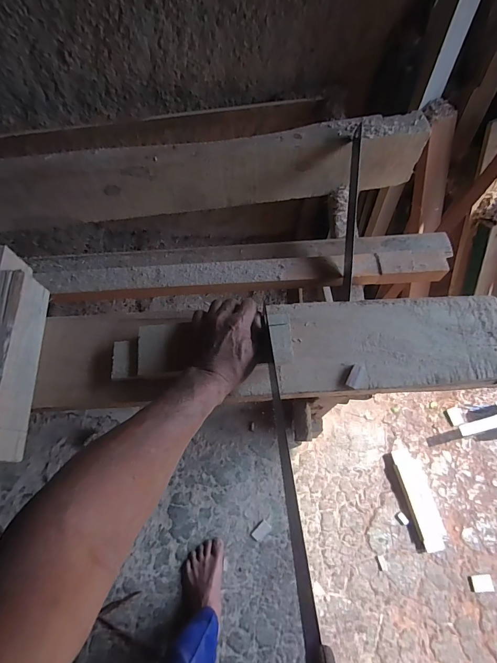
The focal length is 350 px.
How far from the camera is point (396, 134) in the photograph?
2.114ft

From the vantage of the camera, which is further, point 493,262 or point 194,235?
point 194,235

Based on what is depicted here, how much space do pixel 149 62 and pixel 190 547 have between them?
123.2 centimetres

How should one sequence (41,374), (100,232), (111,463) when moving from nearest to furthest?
(111,463)
(41,374)
(100,232)

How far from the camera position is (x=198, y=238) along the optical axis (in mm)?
1300

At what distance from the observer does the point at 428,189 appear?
2.765 ft

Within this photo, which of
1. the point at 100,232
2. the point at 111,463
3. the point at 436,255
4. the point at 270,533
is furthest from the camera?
the point at 100,232

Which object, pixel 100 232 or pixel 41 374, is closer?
pixel 41 374

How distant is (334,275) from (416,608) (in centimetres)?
96.8

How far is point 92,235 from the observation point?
1166 millimetres

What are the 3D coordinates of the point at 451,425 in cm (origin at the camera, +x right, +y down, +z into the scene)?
(64.7, 30.1, 112.0)

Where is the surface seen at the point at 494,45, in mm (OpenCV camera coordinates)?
(490, -569, 698)

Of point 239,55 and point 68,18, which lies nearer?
point 68,18

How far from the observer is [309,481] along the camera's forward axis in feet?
3.551

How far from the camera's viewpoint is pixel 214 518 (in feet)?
3.411

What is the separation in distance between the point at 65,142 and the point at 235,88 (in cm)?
45.2

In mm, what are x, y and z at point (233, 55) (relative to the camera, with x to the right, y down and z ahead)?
(-32, -600, 762)

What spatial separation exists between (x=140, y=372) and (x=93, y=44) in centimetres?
71.0

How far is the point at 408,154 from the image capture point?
0.682 meters

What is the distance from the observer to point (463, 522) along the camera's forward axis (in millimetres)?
1033

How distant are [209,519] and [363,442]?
527 millimetres

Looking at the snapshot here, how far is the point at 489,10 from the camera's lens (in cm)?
66.4

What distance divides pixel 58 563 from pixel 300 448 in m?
0.975
